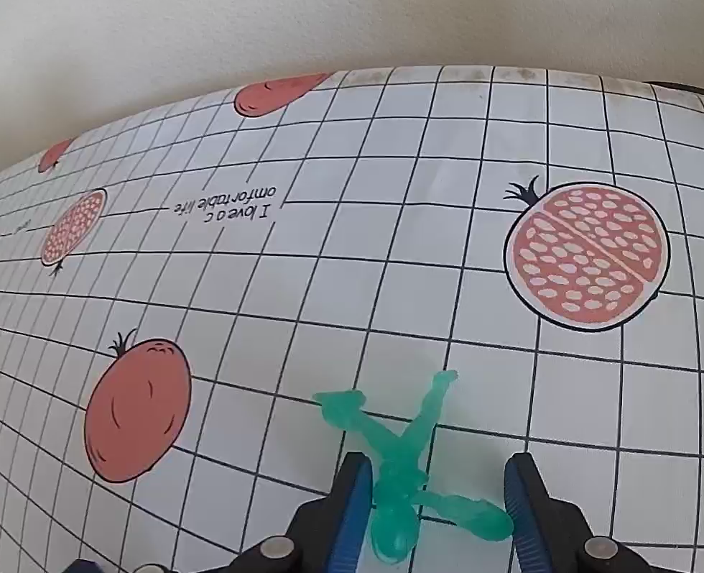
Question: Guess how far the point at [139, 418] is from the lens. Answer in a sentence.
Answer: In this image, the depth of the point at [139, 418] is roughly 147 mm.

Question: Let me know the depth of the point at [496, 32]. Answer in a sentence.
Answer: In camera coordinates, the point at [496, 32] has a depth of 220 mm.

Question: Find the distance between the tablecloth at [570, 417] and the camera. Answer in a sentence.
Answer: From the lens, the tablecloth at [570, 417] is about 105 mm away.

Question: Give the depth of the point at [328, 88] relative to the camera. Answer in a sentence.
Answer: The image puts the point at [328, 88] at a depth of 216 mm.

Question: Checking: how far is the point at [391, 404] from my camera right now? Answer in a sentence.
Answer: Judging by eye, the point at [391, 404] is 122 mm from the camera.

